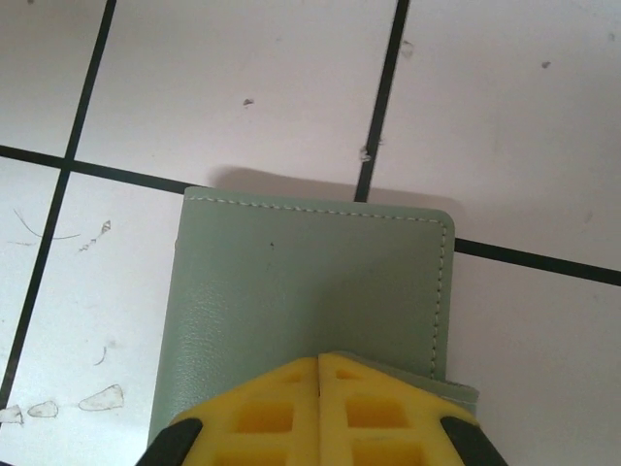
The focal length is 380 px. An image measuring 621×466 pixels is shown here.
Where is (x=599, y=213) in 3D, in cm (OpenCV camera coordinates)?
(8.0, -0.7, 10.5)

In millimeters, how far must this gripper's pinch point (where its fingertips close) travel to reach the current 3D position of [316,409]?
27

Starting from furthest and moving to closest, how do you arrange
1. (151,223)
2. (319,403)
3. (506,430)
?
1. (151,223)
2. (506,430)
3. (319,403)

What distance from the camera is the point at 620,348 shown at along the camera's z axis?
3.96 inches

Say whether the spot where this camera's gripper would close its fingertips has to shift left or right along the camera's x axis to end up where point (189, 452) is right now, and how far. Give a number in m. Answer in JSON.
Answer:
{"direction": "left", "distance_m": 0.020}

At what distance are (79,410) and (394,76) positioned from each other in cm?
14.4

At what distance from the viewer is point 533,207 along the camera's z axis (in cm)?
10.7

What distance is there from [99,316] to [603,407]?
5.82 inches

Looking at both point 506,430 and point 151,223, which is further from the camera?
point 151,223

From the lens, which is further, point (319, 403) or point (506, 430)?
point (506, 430)

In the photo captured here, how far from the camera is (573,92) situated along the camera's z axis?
0.357 ft

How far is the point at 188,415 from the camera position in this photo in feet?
0.217

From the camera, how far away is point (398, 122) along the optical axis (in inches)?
4.53

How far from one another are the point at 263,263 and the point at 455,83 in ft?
0.256

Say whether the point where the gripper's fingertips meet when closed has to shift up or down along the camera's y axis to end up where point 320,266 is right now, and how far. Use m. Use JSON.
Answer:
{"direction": "up", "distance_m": 0.027}

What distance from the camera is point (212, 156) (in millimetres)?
122

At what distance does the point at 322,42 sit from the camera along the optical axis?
0.397 ft

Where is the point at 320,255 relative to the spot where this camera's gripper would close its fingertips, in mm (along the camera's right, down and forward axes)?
(1, -29, 9)

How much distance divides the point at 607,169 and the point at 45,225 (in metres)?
0.175

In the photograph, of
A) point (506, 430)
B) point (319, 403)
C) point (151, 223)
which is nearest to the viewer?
point (319, 403)

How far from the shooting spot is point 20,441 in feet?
0.400

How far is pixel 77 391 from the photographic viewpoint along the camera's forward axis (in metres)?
0.121

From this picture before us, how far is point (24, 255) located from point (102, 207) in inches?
1.27

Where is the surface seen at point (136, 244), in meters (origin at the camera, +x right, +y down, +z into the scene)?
(-0.056, 0.002, 0.123)

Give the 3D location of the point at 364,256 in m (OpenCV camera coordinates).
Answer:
(0.014, 0.005, 0.101)

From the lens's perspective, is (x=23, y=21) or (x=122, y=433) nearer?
(x=122, y=433)
